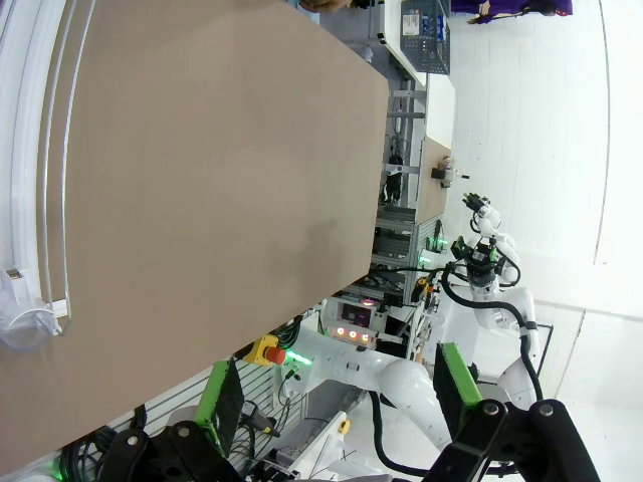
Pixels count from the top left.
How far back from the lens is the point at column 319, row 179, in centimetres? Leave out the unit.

73.8

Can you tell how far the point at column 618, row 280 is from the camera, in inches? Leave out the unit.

132.2

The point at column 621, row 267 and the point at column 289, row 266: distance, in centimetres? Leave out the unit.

442.1

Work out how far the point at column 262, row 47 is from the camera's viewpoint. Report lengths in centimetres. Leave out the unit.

49.0

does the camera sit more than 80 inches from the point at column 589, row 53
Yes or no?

yes

